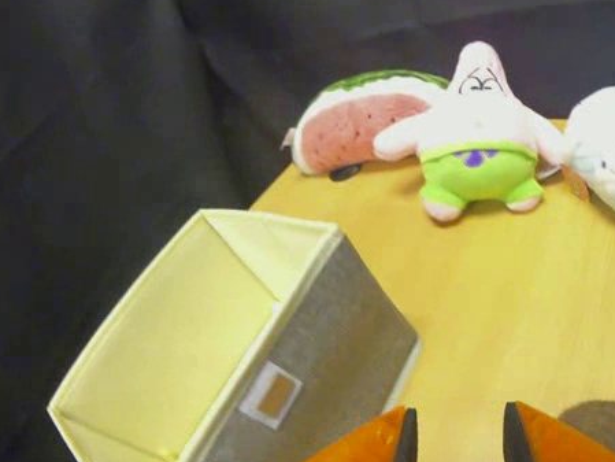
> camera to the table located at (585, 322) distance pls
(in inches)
around 12.7 in
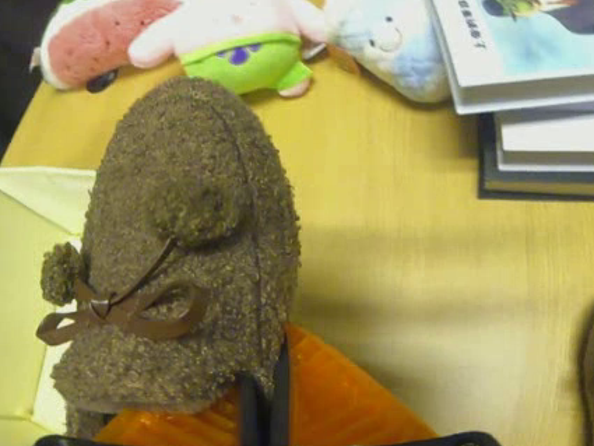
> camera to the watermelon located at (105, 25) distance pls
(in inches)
around 19.3 in
